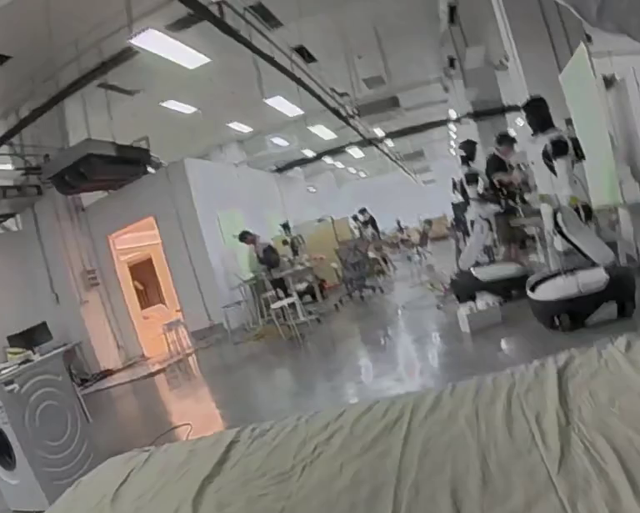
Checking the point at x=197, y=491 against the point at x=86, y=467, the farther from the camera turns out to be the point at x=86, y=467.
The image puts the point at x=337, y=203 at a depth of 7.55 meters.
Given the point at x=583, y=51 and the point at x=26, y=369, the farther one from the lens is the point at x=583, y=51.
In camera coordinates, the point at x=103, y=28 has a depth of 5.66 meters.
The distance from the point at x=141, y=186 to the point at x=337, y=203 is 3.25 meters.
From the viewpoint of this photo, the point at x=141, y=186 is 7.65 meters away.
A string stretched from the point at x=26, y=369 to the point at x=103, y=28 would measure 5.00 meters.
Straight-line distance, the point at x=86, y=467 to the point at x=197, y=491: 2.23 meters.
